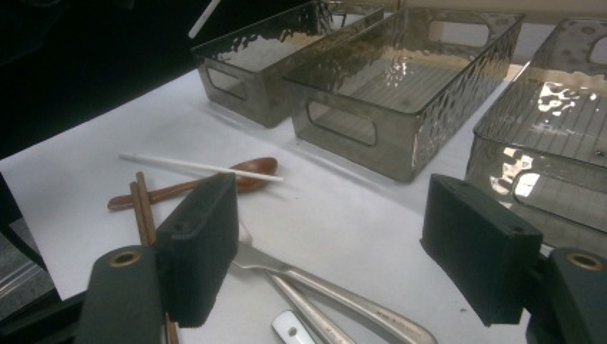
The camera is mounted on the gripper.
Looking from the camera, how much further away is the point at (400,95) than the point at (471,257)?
33.1cm
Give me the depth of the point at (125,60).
54.9cm
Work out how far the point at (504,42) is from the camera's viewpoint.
33.9cm
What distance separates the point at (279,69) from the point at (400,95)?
16.1cm
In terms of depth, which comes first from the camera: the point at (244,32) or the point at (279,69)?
the point at (279,69)
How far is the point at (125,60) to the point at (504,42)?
57.9cm
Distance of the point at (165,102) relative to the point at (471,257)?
51.3cm
